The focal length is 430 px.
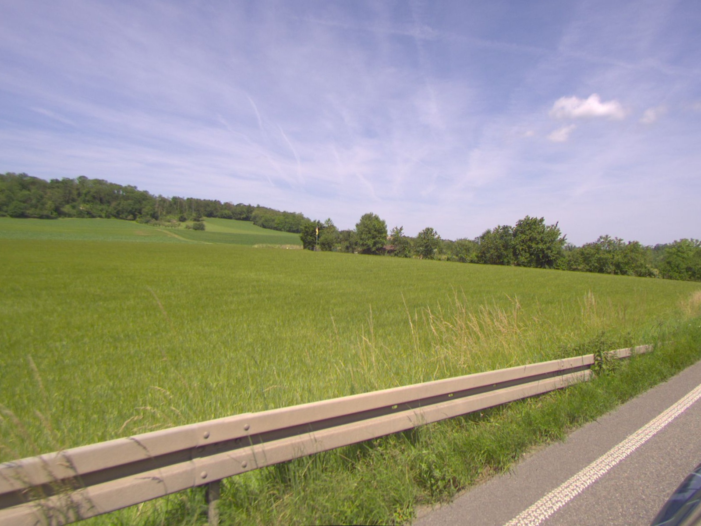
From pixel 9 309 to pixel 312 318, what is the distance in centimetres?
1092

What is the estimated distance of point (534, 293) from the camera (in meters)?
26.7

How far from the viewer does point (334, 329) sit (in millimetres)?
13881

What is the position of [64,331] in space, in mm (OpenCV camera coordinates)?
(-8219, 1881, 12633)

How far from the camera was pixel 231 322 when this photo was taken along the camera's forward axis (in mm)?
14616

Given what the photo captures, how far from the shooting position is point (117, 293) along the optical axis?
19715mm

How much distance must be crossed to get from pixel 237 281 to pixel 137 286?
6012 mm

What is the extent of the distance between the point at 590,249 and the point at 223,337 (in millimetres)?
74299

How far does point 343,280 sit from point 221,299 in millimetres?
12028

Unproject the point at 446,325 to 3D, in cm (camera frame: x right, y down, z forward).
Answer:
(337, 209, 1524)

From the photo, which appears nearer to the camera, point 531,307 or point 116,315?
point 116,315

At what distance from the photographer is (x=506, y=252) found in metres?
77.2

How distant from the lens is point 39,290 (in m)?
20.1

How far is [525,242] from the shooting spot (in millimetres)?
76189

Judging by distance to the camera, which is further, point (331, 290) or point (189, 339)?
point (331, 290)

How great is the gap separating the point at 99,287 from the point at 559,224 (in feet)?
246

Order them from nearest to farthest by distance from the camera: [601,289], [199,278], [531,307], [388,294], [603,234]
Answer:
1. [531,307]
2. [388,294]
3. [199,278]
4. [601,289]
5. [603,234]

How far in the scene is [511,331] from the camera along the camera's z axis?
14.8 metres

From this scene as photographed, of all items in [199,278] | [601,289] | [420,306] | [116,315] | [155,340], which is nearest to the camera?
[155,340]

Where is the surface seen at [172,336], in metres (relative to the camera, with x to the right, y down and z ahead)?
(-5.00, 2.00, 12.33)

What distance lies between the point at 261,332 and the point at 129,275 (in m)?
17.9

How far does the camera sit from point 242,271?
34341 mm

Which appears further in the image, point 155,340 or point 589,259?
point 589,259
